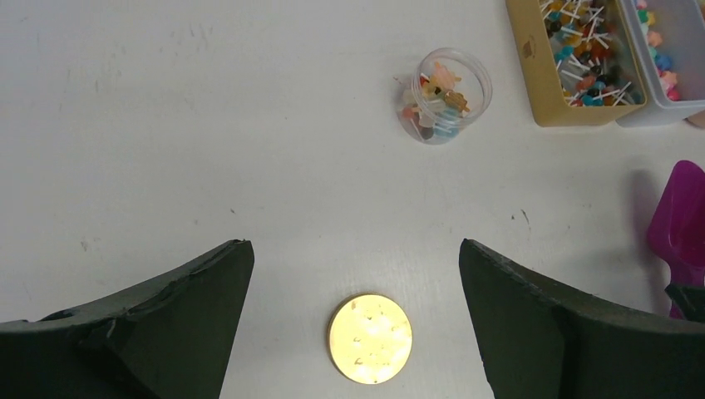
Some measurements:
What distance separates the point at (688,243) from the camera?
0.404 m.
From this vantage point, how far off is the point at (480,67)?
0.382 m.
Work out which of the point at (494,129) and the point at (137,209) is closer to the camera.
The point at (137,209).
